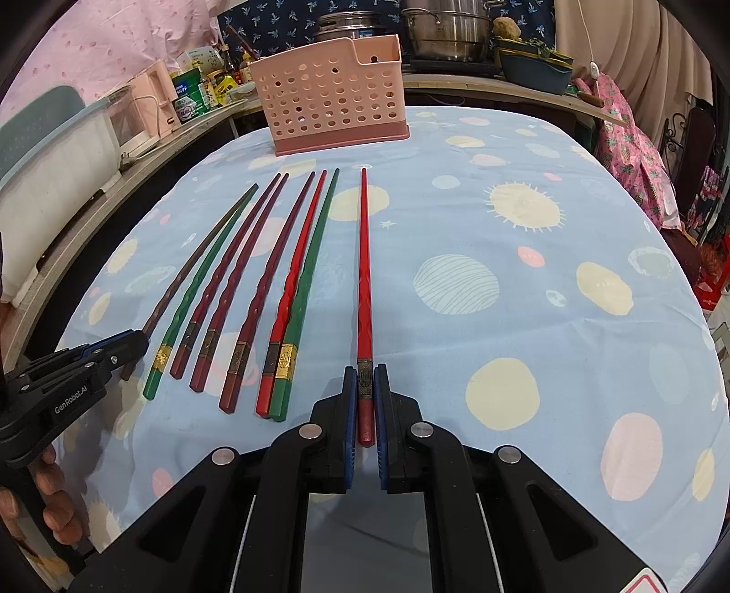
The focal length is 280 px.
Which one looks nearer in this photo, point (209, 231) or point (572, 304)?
point (572, 304)

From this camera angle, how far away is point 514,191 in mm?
204

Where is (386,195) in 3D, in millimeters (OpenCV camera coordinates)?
(16, -92, 221)

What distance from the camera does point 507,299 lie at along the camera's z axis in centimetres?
14.2

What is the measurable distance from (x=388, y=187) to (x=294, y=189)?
9.5 cm

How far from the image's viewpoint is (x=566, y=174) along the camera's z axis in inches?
8.69

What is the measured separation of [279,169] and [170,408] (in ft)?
0.908

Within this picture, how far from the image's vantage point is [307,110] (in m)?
0.284

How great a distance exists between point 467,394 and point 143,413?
18.9 cm

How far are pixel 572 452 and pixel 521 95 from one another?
752mm

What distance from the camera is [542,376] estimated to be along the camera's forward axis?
11.2 centimetres

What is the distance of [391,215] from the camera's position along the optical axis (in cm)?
20.2

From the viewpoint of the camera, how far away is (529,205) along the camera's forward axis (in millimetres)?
191

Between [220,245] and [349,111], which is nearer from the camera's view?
[220,245]

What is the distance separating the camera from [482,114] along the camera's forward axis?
36.8 cm

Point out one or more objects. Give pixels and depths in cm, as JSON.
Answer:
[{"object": "red chopstick", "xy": [363, 264], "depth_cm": 17.1}]

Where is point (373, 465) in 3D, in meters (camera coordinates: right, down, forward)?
(0.003, 0.065, 0.103)

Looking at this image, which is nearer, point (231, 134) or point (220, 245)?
point (220, 245)
